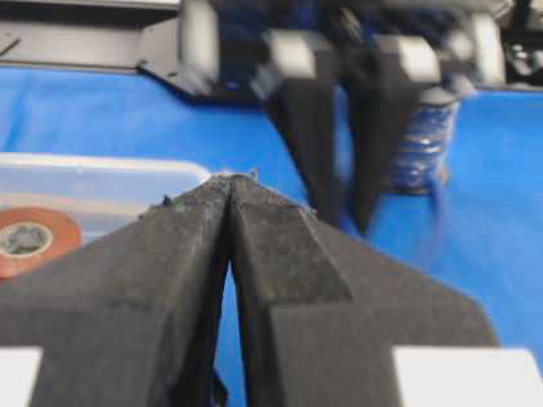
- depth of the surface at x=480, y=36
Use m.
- About 0.341 metres.
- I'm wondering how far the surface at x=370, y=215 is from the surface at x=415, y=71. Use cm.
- About 6.0 centimetres.
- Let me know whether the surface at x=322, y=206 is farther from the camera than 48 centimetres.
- Nope.
